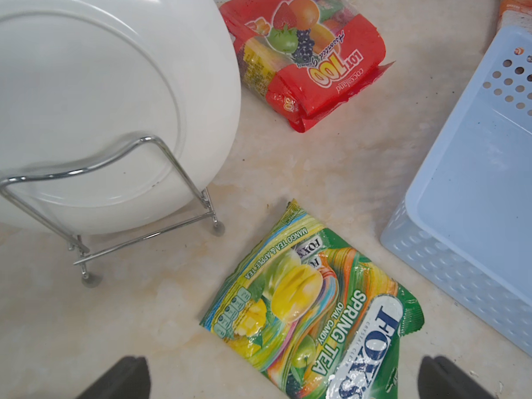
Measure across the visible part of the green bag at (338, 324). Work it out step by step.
Actual size ≈ 12.4 cm
Endpoints: (282, 391), (382, 272)
Apparent size = √((382 − 282)² + (391 − 272)²) = 155 px
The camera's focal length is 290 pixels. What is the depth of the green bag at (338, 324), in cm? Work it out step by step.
Distance from the camera = focal length × actual size ÷ apparent size = 290 × 12.4 ÷ 155 = 23.2 cm
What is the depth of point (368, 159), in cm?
31.9
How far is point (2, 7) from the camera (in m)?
0.123
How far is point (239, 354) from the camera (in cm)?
23.5
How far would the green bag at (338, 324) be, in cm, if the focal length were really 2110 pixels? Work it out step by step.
Distance from the camera = focal length × actual size ÷ apparent size = 2110 × 12.4 ÷ 155 = 168.8 cm
